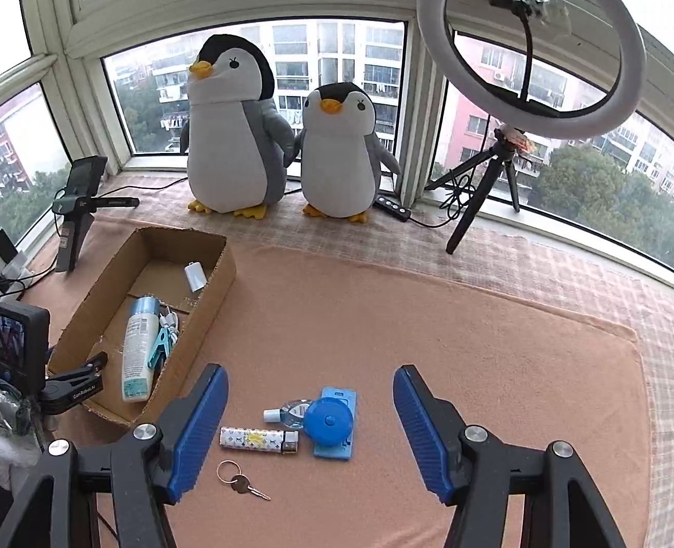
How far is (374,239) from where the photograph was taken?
1.517 ft

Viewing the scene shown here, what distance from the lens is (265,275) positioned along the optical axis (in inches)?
16.21

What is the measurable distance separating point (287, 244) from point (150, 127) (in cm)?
54.1

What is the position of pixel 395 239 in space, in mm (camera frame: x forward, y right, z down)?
(464, 88, -52)

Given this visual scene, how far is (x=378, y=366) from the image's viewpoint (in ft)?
1.065

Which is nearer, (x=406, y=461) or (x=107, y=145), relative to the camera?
(x=406, y=461)

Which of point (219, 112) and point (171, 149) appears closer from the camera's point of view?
point (219, 112)

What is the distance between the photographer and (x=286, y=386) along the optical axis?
12.25 inches

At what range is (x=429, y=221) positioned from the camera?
0.495 m

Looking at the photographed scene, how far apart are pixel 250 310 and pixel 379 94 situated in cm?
44.9

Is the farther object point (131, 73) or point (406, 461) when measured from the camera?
point (131, 73)

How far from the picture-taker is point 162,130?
63.5 centimetres

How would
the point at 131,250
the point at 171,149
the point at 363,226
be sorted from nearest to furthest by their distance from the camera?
1. the point at 131,250
2. the point at 363,226
3. the point at 171,149

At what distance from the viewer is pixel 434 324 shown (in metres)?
0.357

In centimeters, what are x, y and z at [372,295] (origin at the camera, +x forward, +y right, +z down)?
(38.7, 4.5, 2.6)

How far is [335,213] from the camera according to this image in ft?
1.568

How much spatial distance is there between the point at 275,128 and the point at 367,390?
372 millimetres

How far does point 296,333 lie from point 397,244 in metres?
0.204

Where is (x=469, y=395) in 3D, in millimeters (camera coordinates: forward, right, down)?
(296, 143, 127)

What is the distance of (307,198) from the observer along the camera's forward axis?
488mm

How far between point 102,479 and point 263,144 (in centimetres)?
45.4

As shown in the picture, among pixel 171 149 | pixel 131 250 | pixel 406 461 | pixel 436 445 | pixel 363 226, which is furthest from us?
pixel 171 149

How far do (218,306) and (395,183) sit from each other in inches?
13.83
